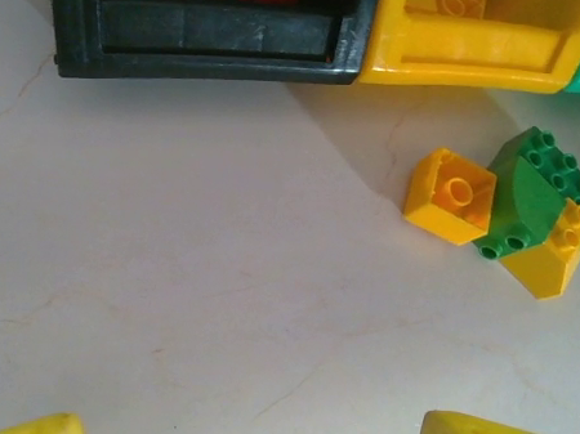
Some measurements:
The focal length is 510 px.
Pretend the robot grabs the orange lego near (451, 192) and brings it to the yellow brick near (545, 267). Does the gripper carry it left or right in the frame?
right
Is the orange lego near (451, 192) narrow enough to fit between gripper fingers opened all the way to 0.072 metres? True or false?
True
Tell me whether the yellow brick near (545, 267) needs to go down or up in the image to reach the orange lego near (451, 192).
up
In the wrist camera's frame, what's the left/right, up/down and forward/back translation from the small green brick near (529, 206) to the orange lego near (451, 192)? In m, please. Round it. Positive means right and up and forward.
[-0.03, 0.01, 0.01]
